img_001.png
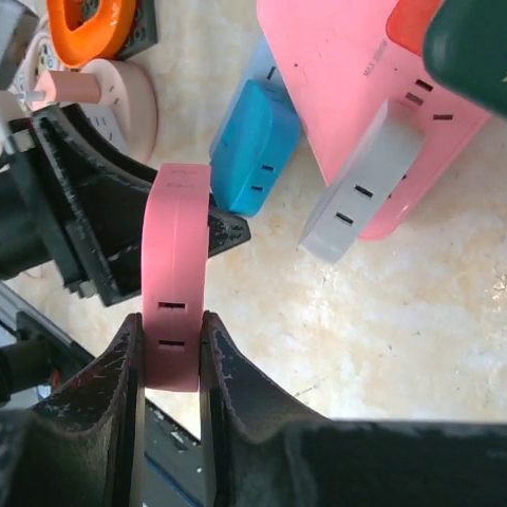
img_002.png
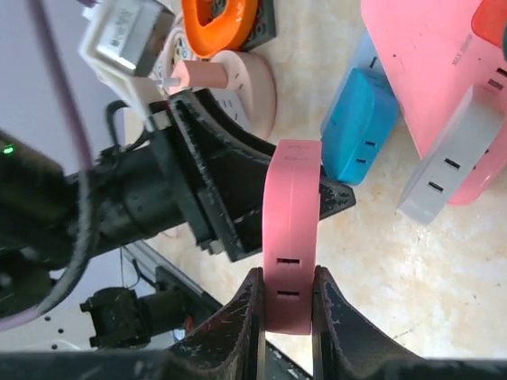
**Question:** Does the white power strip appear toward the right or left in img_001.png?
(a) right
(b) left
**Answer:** (a) right

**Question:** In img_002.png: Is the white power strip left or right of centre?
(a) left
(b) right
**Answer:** (b) right

